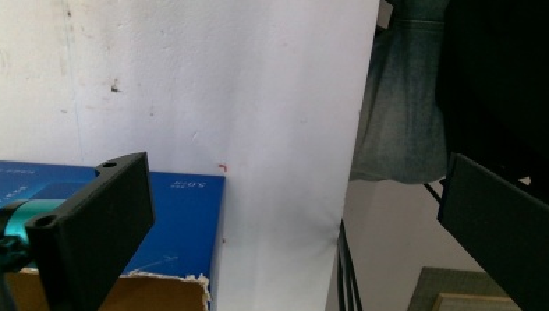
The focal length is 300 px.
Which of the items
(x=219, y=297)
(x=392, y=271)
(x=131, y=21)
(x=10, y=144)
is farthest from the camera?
(x=392, y=271)

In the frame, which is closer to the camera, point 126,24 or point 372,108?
point 126,24

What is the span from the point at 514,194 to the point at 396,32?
0.401 m

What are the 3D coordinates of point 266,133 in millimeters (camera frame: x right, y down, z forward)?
(-9, -24, 331)

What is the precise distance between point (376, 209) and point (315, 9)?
92.0 centimetres

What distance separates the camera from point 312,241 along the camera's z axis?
380 mm

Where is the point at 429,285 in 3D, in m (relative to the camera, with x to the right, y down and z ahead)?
(0.634, 0.530, 1.237)

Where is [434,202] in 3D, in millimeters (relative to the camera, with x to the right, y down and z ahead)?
(583, 174, 1110)

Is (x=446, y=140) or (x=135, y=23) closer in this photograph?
(x=135, y=23)

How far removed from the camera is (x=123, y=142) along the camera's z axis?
0.319 metres

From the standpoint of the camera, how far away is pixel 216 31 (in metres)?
0.294

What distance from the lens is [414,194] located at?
1089 millimetres

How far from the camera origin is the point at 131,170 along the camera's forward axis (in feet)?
0.265

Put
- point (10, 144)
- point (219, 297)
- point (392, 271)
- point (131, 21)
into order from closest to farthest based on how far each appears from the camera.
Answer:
point (131, 21)
point (10, 144)
point (219, 297)
point (392, 271)

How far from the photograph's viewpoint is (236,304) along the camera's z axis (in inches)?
15.75

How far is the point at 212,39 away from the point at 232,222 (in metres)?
0.205

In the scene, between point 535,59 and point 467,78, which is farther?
point 467,78

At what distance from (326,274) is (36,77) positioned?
15.59 inches

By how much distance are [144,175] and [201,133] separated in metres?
0.241

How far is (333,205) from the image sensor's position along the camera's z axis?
366 mm

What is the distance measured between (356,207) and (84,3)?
3.202 ft

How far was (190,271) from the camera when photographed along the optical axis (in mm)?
191

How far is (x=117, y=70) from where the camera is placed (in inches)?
11.68
